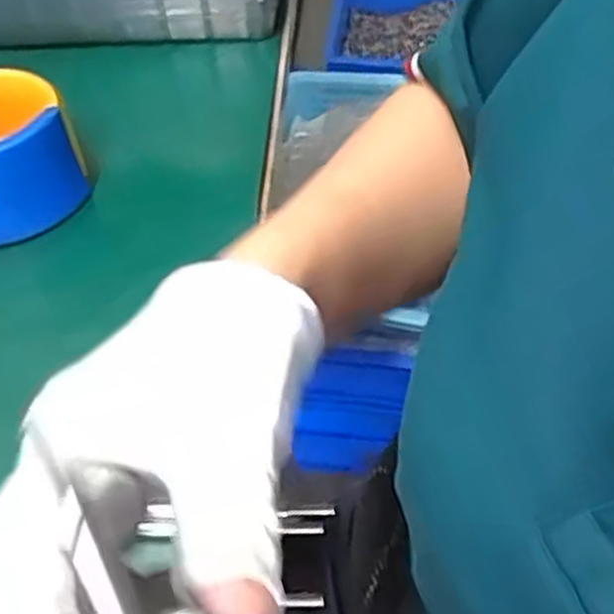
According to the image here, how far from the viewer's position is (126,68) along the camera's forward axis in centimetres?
53.2

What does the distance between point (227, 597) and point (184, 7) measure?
1.447 feet

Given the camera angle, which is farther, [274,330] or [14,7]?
[14,7]

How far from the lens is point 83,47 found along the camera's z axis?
20.80 inches

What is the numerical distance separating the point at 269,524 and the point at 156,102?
0.417m

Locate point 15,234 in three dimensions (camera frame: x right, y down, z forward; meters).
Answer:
(-0.161, -0.039, 0.430)

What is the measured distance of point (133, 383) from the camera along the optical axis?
204 millimetres

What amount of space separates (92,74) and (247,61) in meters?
0.105

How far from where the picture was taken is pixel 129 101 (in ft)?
1.758

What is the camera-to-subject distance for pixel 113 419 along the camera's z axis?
19.3cm

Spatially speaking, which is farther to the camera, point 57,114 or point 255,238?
point 57,114

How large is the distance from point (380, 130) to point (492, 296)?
0.142 meters

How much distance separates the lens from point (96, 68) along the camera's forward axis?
0.532m

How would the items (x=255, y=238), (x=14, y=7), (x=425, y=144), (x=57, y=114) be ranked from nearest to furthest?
(x=255, y=238)
(x=425, y=144)
(x=57, y=114)
(x=14, y=7)

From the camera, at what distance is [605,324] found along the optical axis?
0.190m

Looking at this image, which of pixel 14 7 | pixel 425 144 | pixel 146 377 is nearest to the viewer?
pixel 146 377

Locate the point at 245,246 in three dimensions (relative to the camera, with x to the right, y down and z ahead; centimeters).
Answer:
(-2.1, -2.0, 26.5)

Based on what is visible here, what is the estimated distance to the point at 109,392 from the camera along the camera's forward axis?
7.89 inches

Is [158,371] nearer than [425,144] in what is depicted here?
Yes

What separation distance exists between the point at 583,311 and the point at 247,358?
8.8 cm

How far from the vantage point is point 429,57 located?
1.154 feet

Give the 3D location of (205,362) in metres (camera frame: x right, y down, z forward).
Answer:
(-0.028, 0.015, 0.211)
